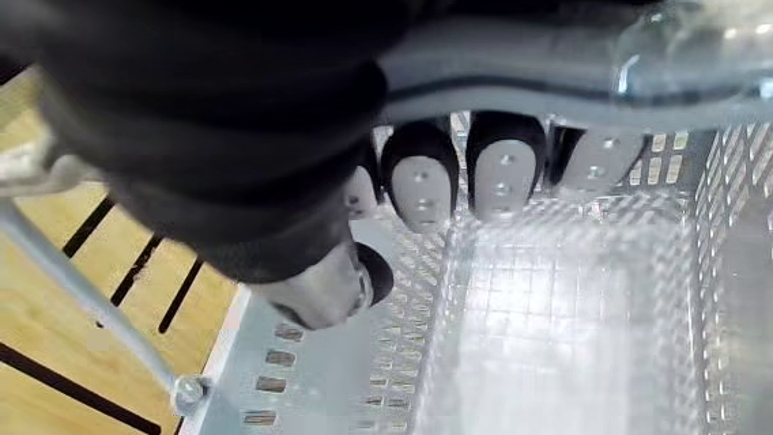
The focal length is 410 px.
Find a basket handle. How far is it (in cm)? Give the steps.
Pixel: (708, 56)
Edge pixels: (619, 8), (633, 131)
Span in the image = √((633 − 619)² + (131 − 8)²) = 124 px
Physical span ≈ 1.9 cm
Depth = focal length × physical span ÷ span in the image = 410 × 1.9 ÷ 124 = 6.3 cm
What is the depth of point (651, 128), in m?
0.068
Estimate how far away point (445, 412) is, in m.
0.331
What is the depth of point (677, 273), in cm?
31.1
